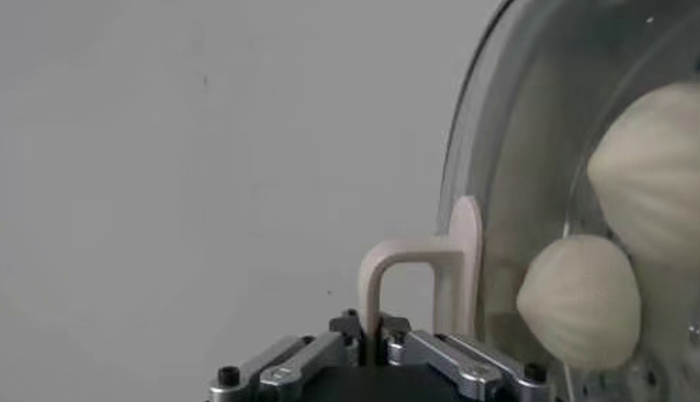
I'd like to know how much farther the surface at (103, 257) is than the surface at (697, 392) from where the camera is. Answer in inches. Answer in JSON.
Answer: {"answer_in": 12.3}
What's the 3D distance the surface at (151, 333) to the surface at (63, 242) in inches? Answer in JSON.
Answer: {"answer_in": 5.6}
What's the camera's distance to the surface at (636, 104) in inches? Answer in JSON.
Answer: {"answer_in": 7.9}
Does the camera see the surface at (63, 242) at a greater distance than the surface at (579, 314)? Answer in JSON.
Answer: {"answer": true}
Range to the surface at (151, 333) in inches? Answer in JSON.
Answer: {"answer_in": 20.6}
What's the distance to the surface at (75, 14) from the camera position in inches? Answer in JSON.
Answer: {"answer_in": 19.3}
